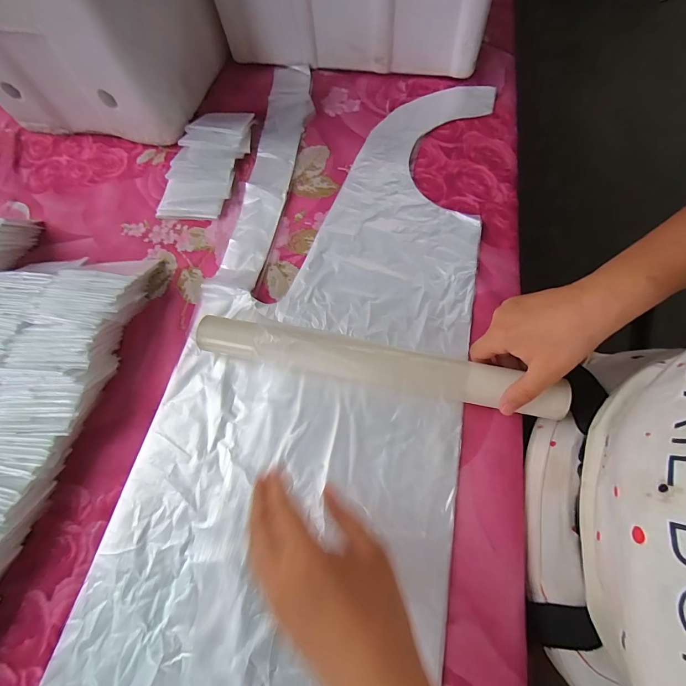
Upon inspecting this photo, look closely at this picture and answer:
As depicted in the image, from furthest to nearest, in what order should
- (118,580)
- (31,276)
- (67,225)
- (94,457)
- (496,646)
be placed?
(67,225)
(31,276)
(94,457)
(118,580)
(496,646)

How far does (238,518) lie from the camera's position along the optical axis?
0.314 meters

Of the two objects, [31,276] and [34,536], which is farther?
[31,276]

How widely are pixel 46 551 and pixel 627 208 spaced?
9.403 ft

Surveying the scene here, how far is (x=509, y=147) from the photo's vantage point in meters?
0.475

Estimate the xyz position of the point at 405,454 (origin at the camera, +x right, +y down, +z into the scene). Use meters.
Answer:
(0.057, 0.103, 0.316)

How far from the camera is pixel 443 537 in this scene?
0.982 ft

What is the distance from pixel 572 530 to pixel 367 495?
169 millimetres

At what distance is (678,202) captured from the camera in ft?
6.608

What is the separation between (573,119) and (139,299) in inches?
94.05

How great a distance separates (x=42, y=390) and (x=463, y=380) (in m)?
0.403

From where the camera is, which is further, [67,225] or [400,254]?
[67,225]

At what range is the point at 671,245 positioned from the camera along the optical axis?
264mm

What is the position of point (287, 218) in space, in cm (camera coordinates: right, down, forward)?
(-7.3, -16.3, 44.8)

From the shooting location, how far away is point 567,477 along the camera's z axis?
0.981 feet

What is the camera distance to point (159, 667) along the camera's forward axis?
0.276 m

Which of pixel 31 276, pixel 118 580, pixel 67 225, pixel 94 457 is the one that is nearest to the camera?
pixel 118 580

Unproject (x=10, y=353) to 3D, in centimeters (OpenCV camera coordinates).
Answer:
(-33.7, 1.1, 34.7)

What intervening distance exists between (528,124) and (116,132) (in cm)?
212.1

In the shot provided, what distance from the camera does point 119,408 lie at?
1.207ft

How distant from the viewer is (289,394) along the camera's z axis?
344mm

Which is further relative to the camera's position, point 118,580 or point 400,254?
point 400,254

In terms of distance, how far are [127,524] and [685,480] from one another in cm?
41.7
